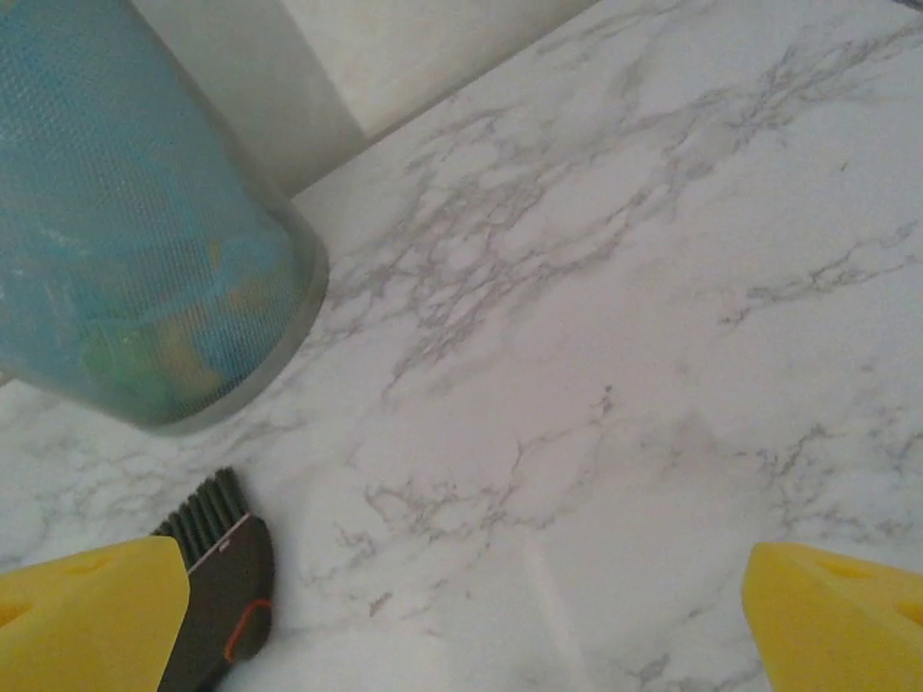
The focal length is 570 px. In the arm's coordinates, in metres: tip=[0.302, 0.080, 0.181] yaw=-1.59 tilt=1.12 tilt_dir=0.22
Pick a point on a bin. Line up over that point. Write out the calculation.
Bin: pixel (131, 245)
Going straight down, the gripper lands at: (658, 684)
Error right in the picture: about -0.202 m
Error up in the picture: about 0.189 m
Picture right, in the arm's axes = (cos(yaw), sin(yaw)) = (cos(-1.59), sin(-1.59)) = (-0.019, -1.000)
Picture up, in the arm's axes = (-sin(yaw), cos(yaw)) = (1.000, -0.019)
Move = error right * picture right + error up * picture up = -0.202 * (-0.019, -1.000) + 0.189 * (1.000, -0.019) = (0.193, 0.198) m
Goal = tip + move = (0.302, 0.080) + (0.193, 0.198) = (0.495, 0.278) m
Distance to move = sqrt(0.193^2 + 0.198^2) = 0.277 m
Lined up before the move (within 0.02 m)? 0.277 >= 0.02, so no
